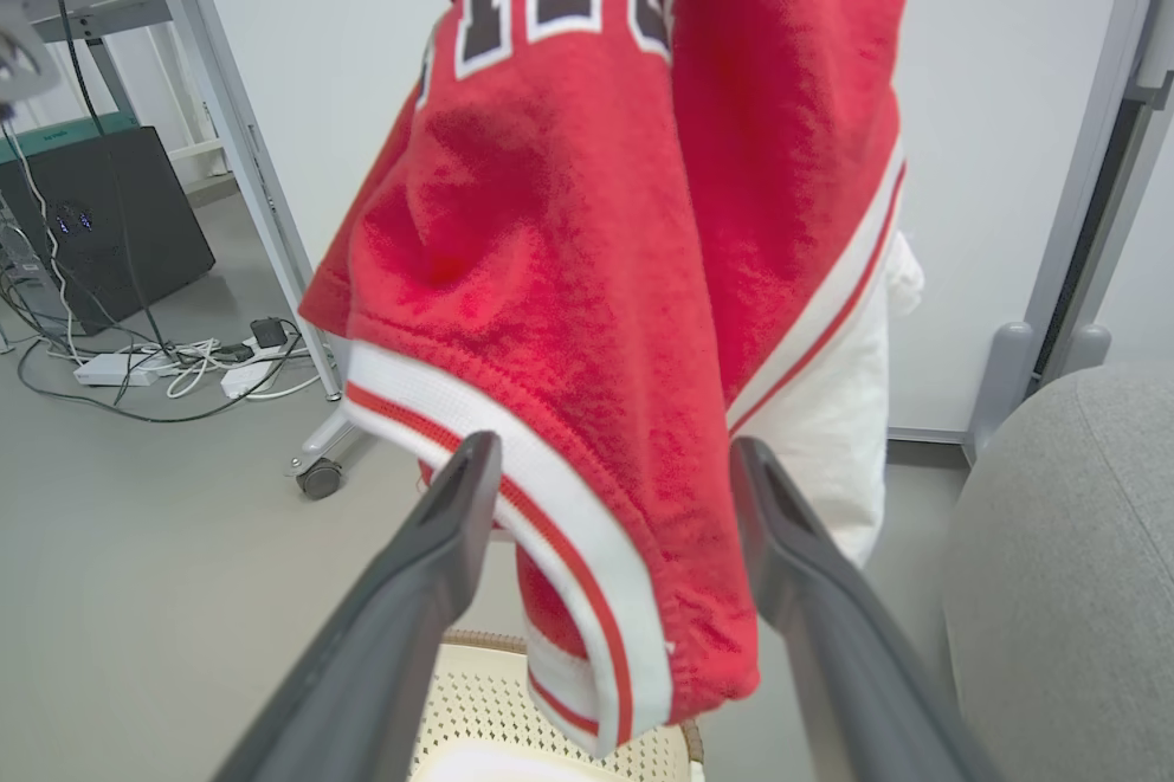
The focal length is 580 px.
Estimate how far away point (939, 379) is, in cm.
72.2
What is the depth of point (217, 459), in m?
1.001
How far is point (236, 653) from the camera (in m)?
0.668
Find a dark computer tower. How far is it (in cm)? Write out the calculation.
Pixel: (110, 163)
Endpoints: (0, 266), (179, 184)
Size in pixels = √((179 − 0)² + (266 − 184)²) = 197 px
True size ≈ 56.6 cm
Depth = focal length × true size ÷ size in pixels = 580 × 56.6 ÷ 197 = 166.6 cm
